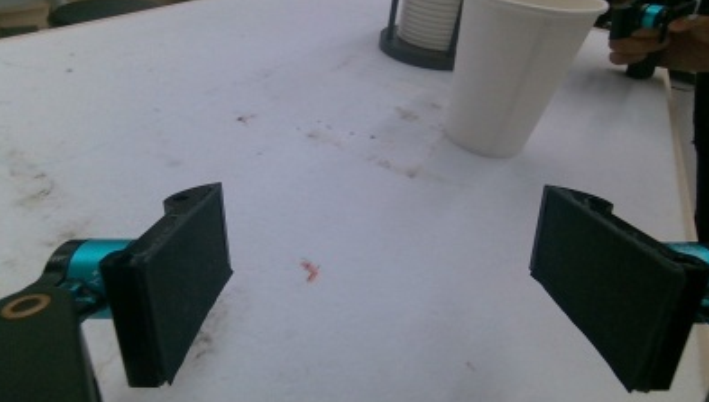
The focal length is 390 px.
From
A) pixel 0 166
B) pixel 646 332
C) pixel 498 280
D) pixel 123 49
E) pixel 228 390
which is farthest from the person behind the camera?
pixel 123 49

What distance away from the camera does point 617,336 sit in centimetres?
7.3

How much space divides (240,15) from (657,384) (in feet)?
1.567

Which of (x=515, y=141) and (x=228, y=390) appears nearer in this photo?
(x=228, y=390)

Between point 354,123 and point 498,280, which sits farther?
point 354,123

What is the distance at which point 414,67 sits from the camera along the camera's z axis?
0.365 m

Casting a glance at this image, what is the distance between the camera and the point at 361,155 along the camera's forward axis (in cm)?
24.0

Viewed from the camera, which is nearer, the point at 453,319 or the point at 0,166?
the point at 453,319

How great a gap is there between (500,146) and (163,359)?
0.230 metres

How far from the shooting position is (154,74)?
0.301 meters

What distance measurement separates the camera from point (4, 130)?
22.4 centimetres

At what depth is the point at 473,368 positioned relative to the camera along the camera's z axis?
140 mm

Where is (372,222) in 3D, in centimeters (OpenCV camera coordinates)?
(0.9, 1.1, 19.4)

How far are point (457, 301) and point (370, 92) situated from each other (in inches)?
7.82

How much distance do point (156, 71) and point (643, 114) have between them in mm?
402

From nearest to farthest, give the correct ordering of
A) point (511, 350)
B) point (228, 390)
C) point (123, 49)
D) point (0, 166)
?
point (228, 390) → point (511, 350) → point (0, 166) → point (123, 49)

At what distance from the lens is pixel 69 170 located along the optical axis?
20.2 cm

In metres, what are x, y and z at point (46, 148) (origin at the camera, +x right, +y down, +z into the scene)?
(-0.174, -0.030, 0.215)

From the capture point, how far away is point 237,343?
5.44 inches

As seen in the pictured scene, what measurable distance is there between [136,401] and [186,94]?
8.65 inches

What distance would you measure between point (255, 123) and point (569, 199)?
21.0cm

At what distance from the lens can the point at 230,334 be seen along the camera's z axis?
14.1cm

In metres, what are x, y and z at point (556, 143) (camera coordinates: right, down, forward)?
(0.142, -0.041, 0.278)
